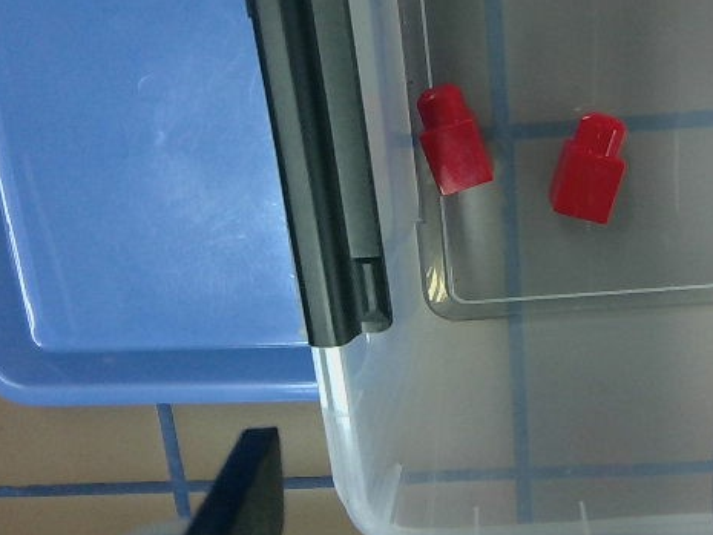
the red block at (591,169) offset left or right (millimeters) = right: 68
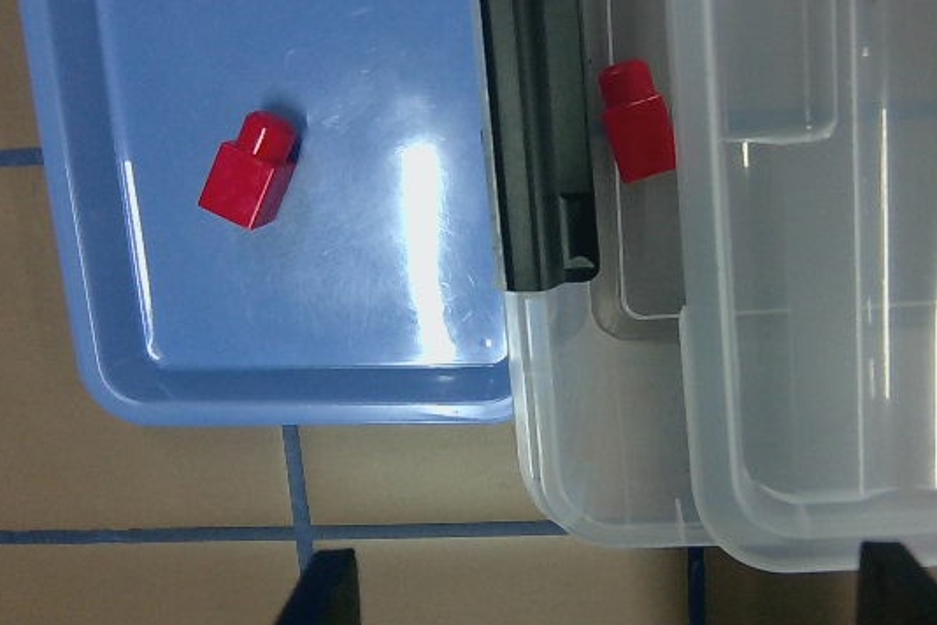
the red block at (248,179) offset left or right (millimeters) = left: 165
